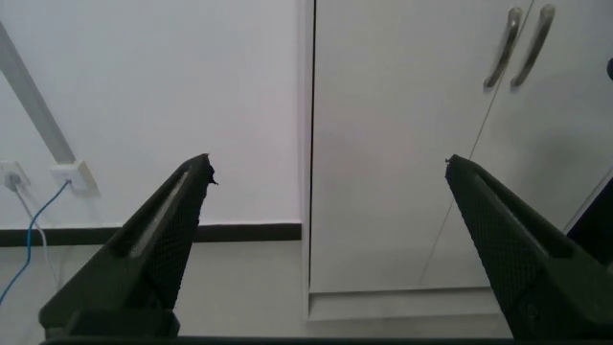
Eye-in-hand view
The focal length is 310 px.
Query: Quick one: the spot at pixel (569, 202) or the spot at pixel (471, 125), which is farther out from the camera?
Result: the spot at pixel (569, 202)
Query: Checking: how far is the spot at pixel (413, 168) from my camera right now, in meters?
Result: 0.422 m
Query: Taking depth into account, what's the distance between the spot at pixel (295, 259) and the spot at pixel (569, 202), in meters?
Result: 0.556 m
